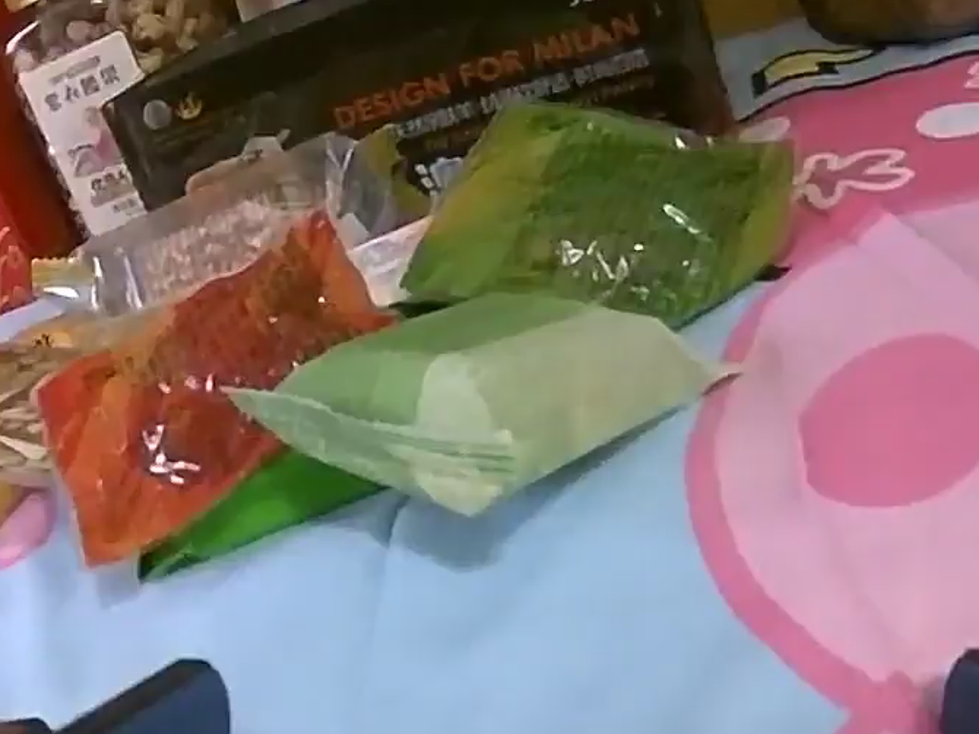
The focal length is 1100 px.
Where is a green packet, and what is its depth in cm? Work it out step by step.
Location: (598, 206)
Edges: (443, 200), (787, 231)
Size in pixels = sqrt((787 - 443)**2 + (231 - 200)**2) = 345 px
Actual size ~ 8.9 cm
Distance = focal length * actual size / size in pixels = 1100 * 8.9 / 345 = 28.4 cm
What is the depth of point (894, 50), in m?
0.384
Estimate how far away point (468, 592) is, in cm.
19.7
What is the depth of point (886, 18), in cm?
38.4
